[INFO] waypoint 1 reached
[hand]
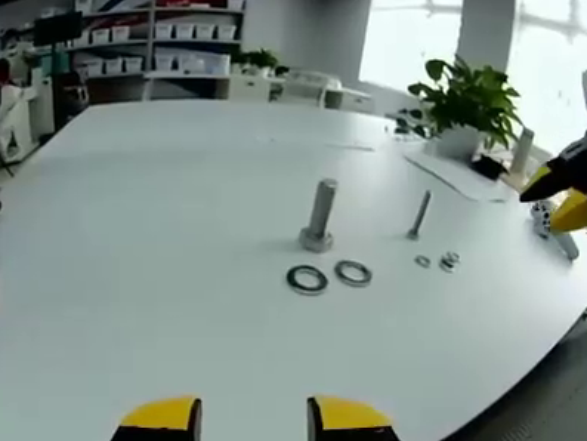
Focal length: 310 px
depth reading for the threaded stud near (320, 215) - 29 cm
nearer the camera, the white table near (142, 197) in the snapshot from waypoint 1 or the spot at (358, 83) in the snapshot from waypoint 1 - the white table near (142, 197) in the snapshot from waypoint 1
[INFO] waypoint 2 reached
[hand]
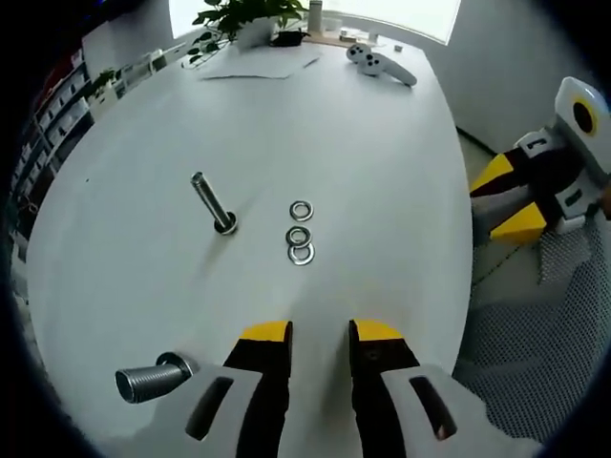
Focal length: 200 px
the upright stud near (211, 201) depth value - 12 cm
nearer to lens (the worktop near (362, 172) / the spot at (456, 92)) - the worktop near (362, 172)
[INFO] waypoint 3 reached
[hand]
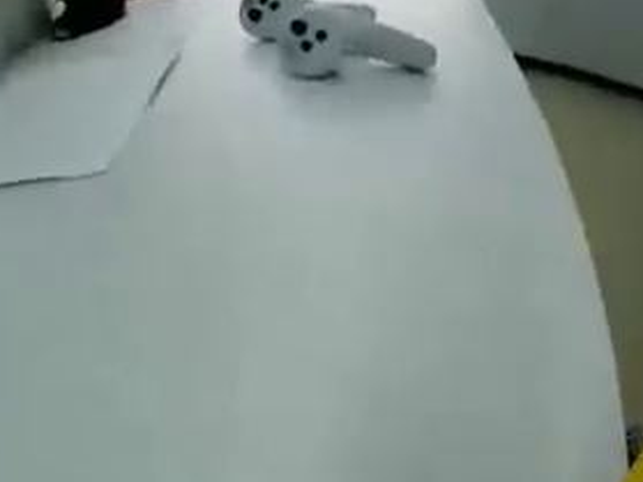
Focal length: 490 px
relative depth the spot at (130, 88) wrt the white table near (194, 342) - 19 cm
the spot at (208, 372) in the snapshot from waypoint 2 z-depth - 5 cm
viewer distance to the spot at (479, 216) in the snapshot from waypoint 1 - 50 cm
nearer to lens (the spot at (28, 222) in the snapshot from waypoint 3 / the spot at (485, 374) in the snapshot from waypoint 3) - the spot at (485, 374) in the snapshot from waypoint 3
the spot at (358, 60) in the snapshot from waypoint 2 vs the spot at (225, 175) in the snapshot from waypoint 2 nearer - the spot at (225, 175) in the snapshot from waypoint 2
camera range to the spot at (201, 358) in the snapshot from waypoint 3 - 22 cm
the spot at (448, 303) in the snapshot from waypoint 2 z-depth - 13 cm
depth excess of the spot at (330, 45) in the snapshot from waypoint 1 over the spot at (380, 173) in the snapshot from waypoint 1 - 381 cm
